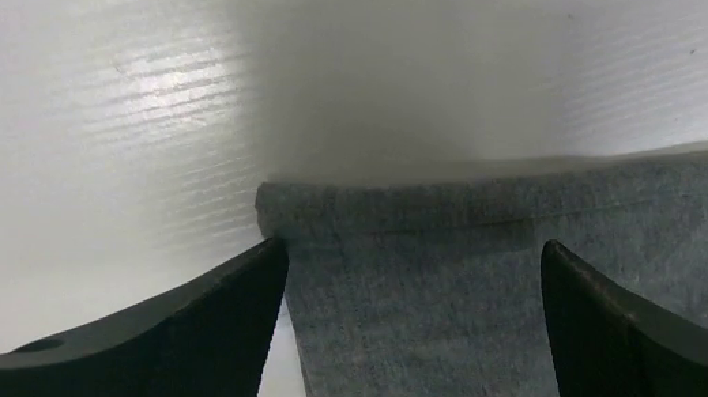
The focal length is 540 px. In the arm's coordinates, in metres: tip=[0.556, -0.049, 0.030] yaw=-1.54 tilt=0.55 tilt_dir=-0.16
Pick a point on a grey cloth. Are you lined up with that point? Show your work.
Grey cloth: at (414, 282)
Spot straight below the gripper: (407, 233)
Error right in the picture ≈ 0.002 m
Error up in the picture ≈ -0.017 m
Picture right, in the arm's axes = (cos(yaw), sin(yaw)) = (cos(-1.54), sin(-1.54)) = (0.031, -1.000)
Picture up, in the arm's axes = (-sin(yaw), cos(yaw)) = (1.000, 0.031)
Move = error right * picture right + error up * picture up = 0.002 * (0.031, -1.000) + (-0.017) * (1.000, 0.031) = (-0.017, -0.003) m
New position = tip + move = (0.556, -0.049) + (-0.017, -0.003) = (0.539, -0.052) m
Length of the move = sqrt((-0.017)^2 + (-0.003)^2) = 0.017 m
Lined up (within 0.02 m)? 0.017 < 0.02, so yes
